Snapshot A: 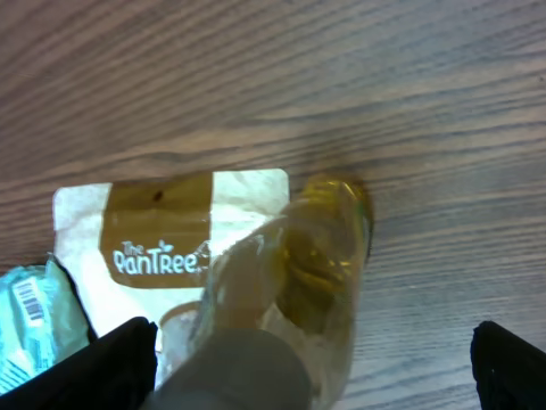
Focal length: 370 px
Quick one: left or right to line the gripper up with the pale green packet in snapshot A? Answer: left
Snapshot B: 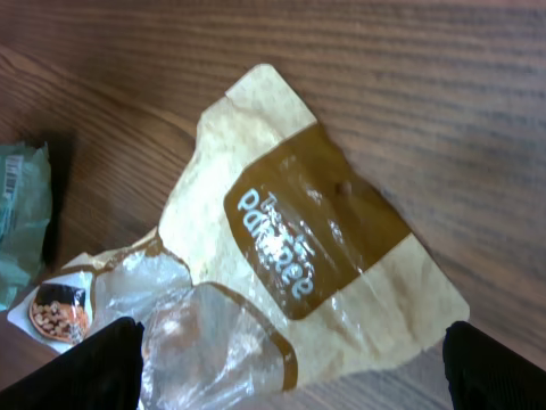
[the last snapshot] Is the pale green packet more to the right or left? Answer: left
